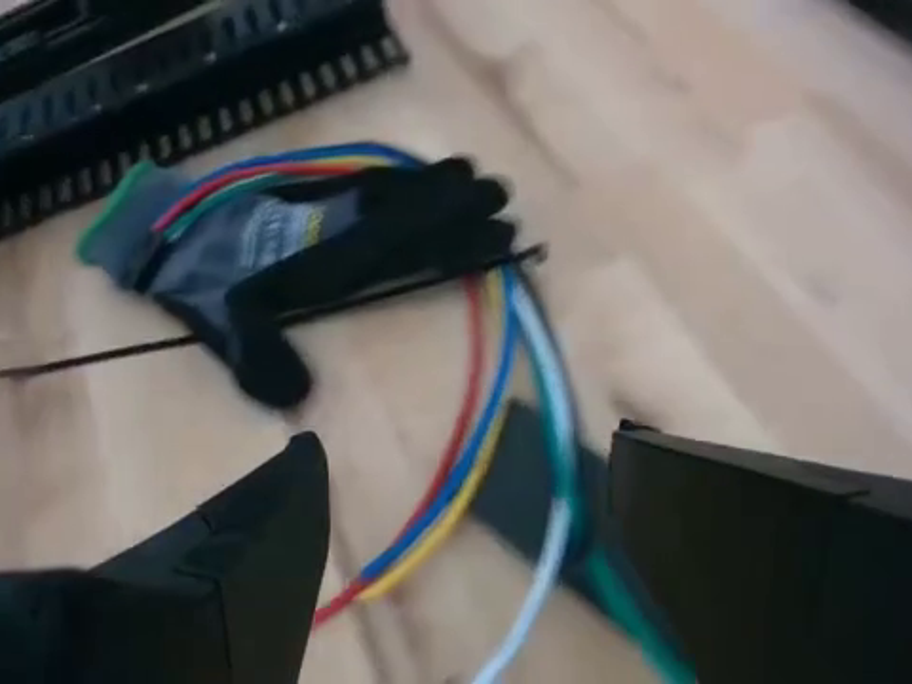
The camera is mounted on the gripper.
To reach the black glove seen at column 312, row 257, which way would the thin black ziptie seen at column 133, row 350 need to slide across the image, right or left?
right
If a person nudged the long black slotted channel seen at column 84, row 133 into line with the gripper, toward which side of the image would they nudge it?
right
In this photo, would you say the black glove seen at column 312, row 257 is down or up from the long black slotted channel seen at column 84, row 133?
down
In the image, should the long black slotted channel seen at column 84, row 133 move up or down to reach the thin black ziptie seen at column 133, row 350?
down
